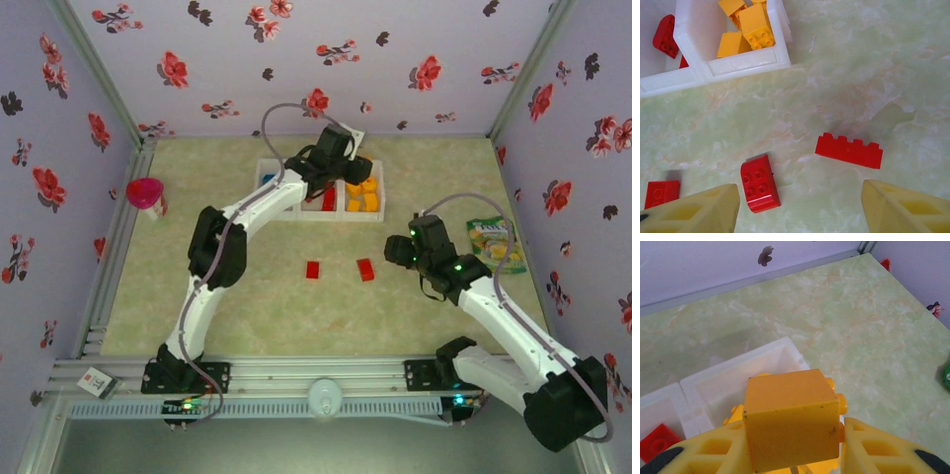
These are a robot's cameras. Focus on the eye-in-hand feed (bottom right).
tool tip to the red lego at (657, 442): 0.179 m
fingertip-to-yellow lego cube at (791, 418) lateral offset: 0.002 m to the left
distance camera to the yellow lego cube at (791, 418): 0.075 m
